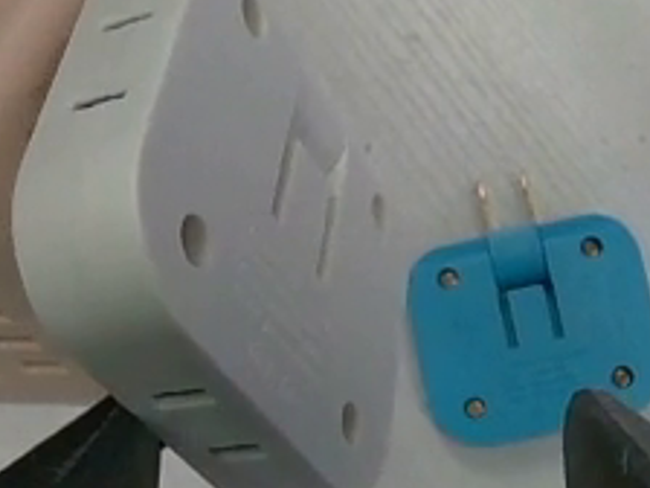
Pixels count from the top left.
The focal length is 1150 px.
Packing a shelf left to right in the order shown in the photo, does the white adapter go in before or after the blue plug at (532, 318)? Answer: Before.
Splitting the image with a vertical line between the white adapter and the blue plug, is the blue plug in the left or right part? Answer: Right.
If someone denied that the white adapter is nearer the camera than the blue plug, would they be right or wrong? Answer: Wrong.
